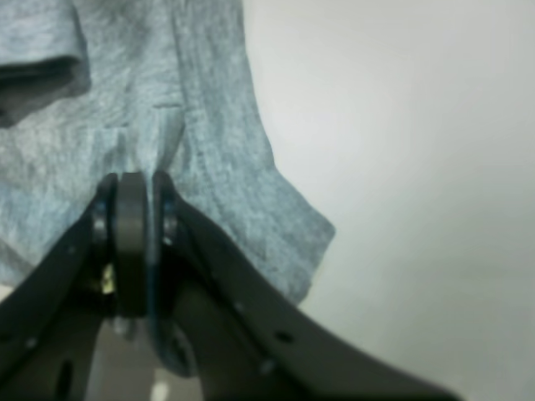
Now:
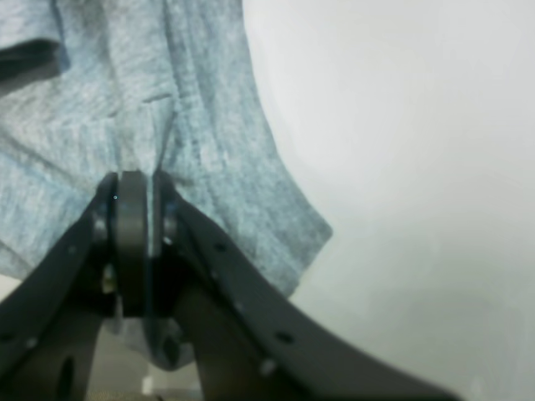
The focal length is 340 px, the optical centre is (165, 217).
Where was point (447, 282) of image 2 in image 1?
out of view
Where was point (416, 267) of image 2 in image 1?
out of view
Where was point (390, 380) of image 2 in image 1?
on the gripper
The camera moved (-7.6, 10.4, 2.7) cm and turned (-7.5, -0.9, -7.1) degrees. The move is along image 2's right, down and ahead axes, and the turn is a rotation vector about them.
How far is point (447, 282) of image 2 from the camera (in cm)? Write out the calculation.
Match in image 1: out of view, so can't triangulate
Depth by eye ≈ 12.4 cm
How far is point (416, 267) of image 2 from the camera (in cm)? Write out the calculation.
Match in image 1: out of view, so can't triangulate
Depth by eye ≈ 12.4 cm
